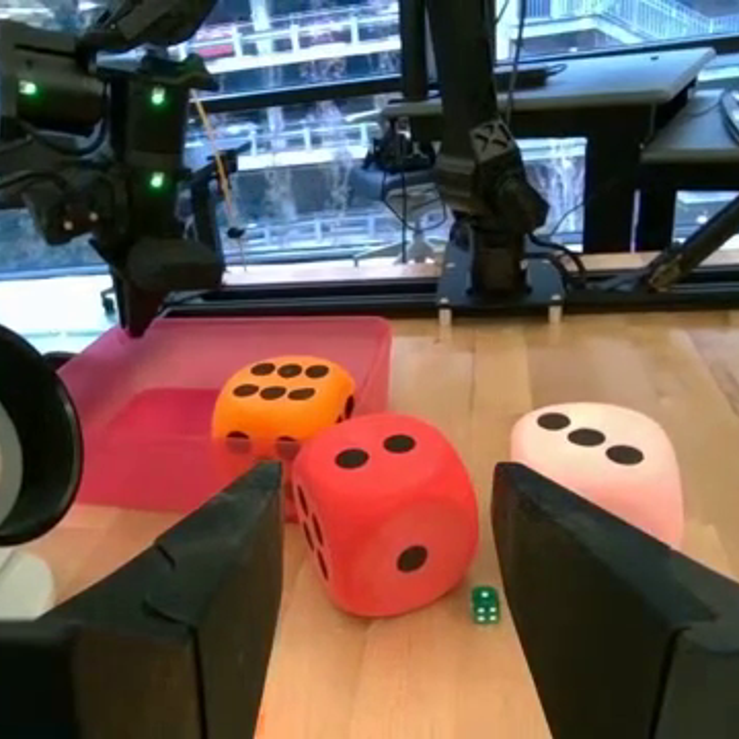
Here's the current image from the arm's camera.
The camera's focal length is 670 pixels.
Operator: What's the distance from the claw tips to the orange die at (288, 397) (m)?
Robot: approx 0.347m
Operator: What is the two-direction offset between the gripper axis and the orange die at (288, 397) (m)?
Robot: left 0.033m, down 0.113m
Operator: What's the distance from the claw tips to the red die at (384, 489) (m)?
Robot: approx 0.239m
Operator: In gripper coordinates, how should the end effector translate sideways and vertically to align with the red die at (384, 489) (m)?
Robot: right 0.022m, down 0.117m
